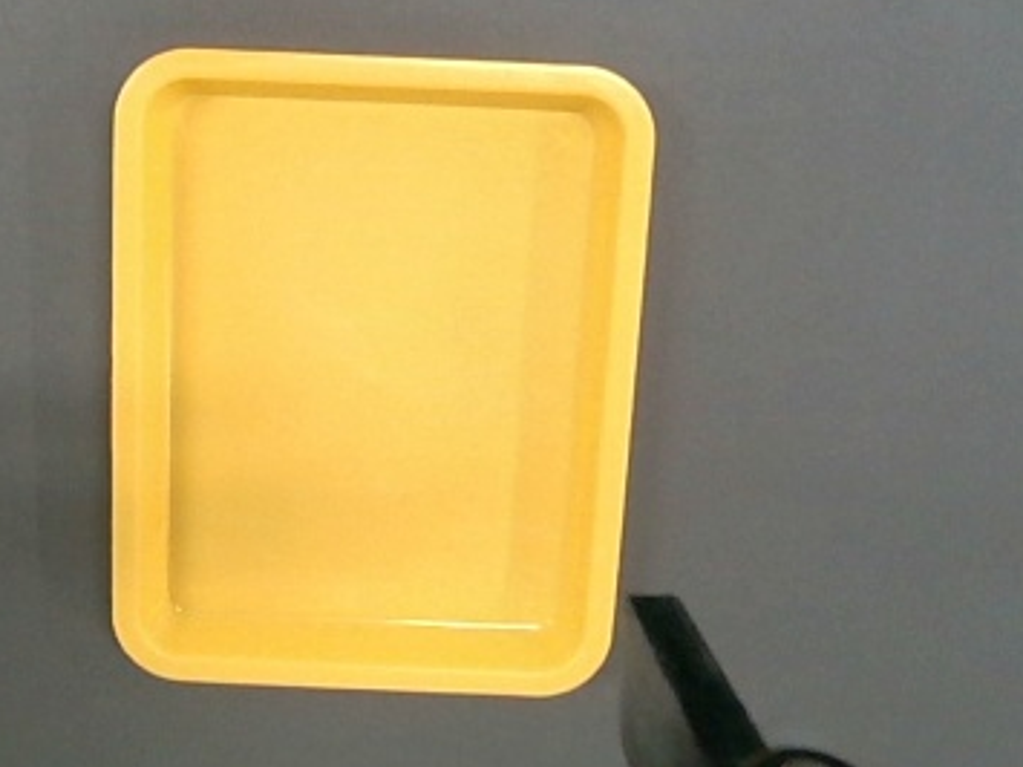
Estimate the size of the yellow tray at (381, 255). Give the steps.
Actual size ≈ 33.1 cm
Edges: (360, 685), (387, 59)
Size in the image = √((387 - 360)² + (685 - 59)²) = 627 px
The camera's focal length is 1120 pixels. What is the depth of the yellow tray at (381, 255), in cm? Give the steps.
Distance = focal length × actual size / size in the image = 1120 × 33.1 / 627 = 59.1 cm
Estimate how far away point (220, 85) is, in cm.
55.3
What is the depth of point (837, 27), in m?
0.560
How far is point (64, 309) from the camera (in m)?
0.591
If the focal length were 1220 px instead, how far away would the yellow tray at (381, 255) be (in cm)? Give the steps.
Distance = focal length × actual size / size in the image = 1220 × 33.1 / 627 = 64.4 cm
